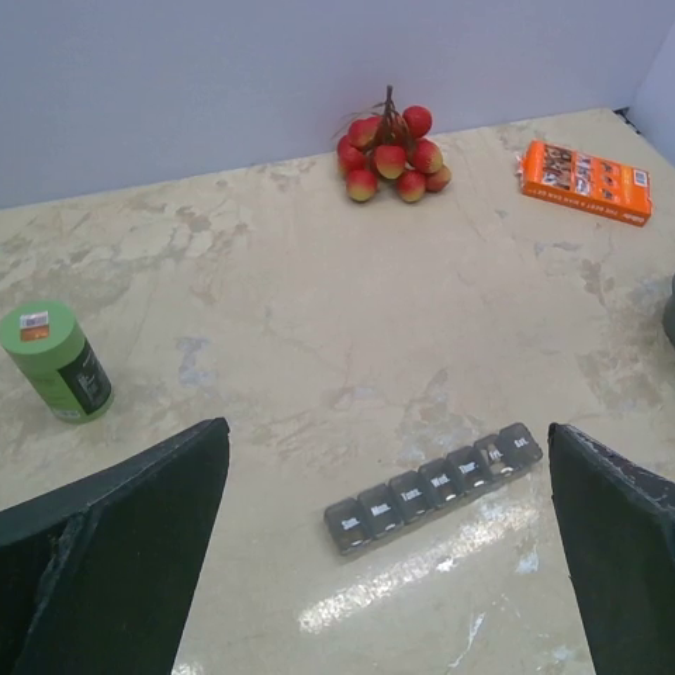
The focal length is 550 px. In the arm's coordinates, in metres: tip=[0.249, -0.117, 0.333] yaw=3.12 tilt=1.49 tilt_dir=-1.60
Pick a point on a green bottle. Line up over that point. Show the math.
Green bottle: pixel (40, 333)
Going straight down, the gripper lands at: (346, 637)
Error right in the image ≈ -0.236 m
Error up in the image ≈ 0.173 m
Image right, in the arm's axes = (cos(yaw), sin(yaw)) = (cos(3.12), sin(3.12)) = (-1.000, 0.022)
Image up, in the arm's axes = (-sin(yaw), cos(yaw)) = (-0.022, -1.000)
Move = error right × image right + error up × image up = -0.236 × (-1.000, 0.022) + 0.173 × (-0.022, -1.000) = (0.232, -0.178) m
Goal = tip + move = (0.249, -0.117) + (0.232, -0.178) = (0.481, -0.295) m
Length of the move = √(0.232² + (-0.178)²) = 0.292 m
Lined up before moving (within 0.02 m)? 0.292 ≥ 0.02, so no
